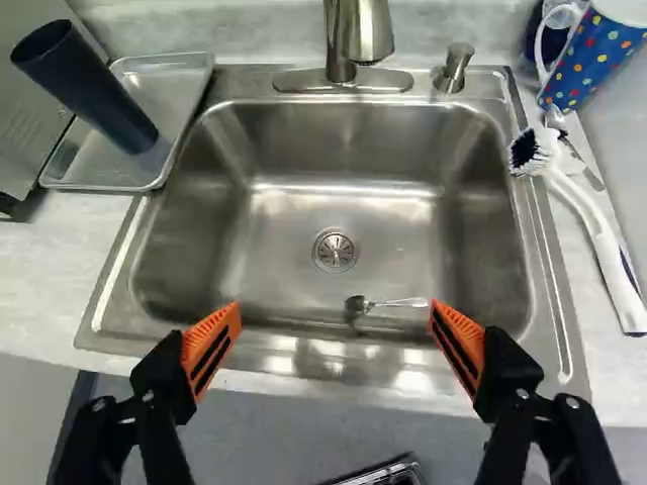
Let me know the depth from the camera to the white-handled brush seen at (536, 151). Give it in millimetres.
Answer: About 311 mm.
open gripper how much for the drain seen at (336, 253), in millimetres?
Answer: 107 mm, roughly.
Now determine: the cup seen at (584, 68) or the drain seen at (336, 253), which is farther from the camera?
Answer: The more distant is the drain.
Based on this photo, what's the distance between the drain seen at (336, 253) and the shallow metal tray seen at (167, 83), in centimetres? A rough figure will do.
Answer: roughly 49 cm
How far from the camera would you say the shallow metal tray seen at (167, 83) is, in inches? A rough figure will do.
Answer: The shallow metal tray seen at (167, 83) sits about 19 in away.
